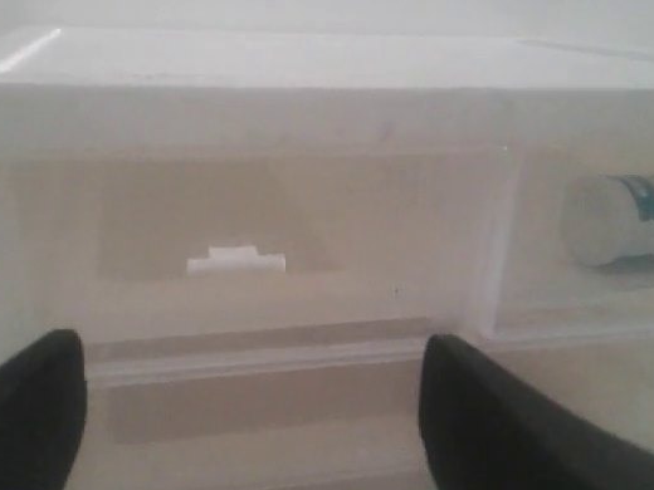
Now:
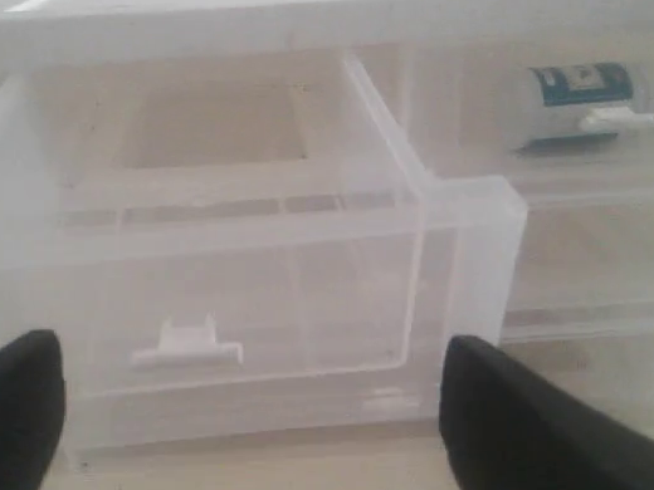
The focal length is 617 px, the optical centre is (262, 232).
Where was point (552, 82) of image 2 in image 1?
[644, 193]
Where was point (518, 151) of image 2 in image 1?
[597, 267]
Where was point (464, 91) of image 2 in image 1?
[556, 200]
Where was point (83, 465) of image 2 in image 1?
out of view
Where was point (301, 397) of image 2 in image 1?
out of view
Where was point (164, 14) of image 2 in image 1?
[232, 90]
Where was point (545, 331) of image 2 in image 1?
hidden
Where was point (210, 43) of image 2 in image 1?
[287, 131]
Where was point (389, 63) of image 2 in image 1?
[490, 165]
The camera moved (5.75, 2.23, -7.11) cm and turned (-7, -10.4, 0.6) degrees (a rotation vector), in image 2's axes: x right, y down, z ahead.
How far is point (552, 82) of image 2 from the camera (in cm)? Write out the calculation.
Match in image 1: (644, 193)
Lens distortion: small
Without the rotation = (644, 193) rotated by (7, 10.4, -0.6) degrees = (829, 99)
Disparity in x = 829 − 552 = 277 px
Pixels from centre = 829 − 262 = 567 px
Depth = (focal length × move right − pixels from centre × move ahead) / disparity = (617 × 5.75 − 567 × (-7.11)) / 277 = (3547.75 − (-4031.37)) / 277 = 7579.12 / 277 = 27.4 cm
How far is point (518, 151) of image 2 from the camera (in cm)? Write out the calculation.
Match in image 1: (597, 267)
Lens distortion: small
Without the rotation = (597, 267) rotated by (7, 10.4, -0.6) degrees = (760, 186)
Disparity in x = 760 − 518 = 242 px
Pixels from centre = 760 − 262 = 498 px
Depth = (focal length × move right − pixels from centre × move ahead) / disparity = (617 × 5.75 − 498 × (-7.11)) / 242 = (3547.75 − (-3540.78)) / 242 = 7088.53 / 242 = 29.3 cm
